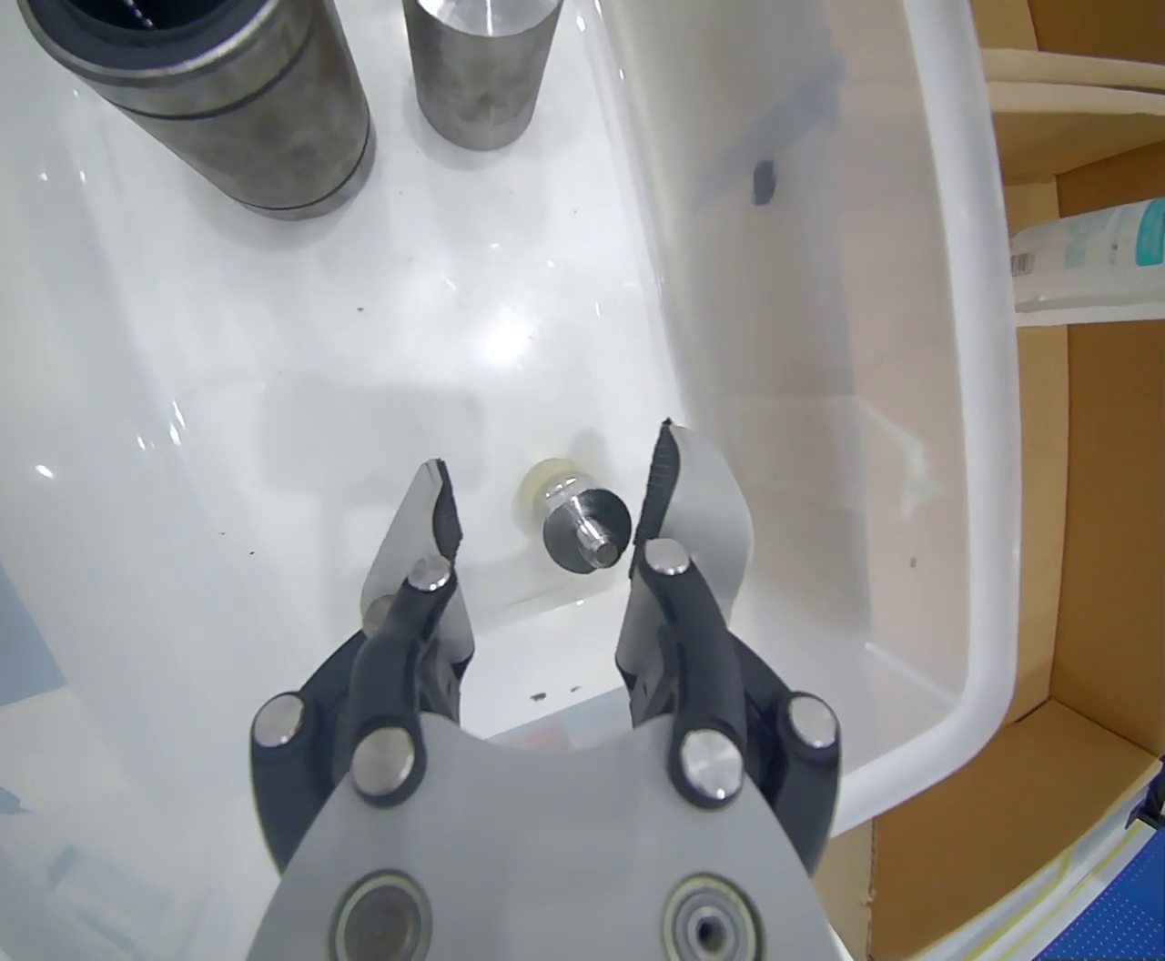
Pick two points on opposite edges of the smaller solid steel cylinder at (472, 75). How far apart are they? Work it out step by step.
True span: about 3.4 cm
Opposite edges: (413, 75), (542, 75)
Span in pixels = 542 - 413 = 129 px
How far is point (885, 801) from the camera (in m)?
0.090
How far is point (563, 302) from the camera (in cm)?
15.2
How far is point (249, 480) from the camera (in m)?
0.141
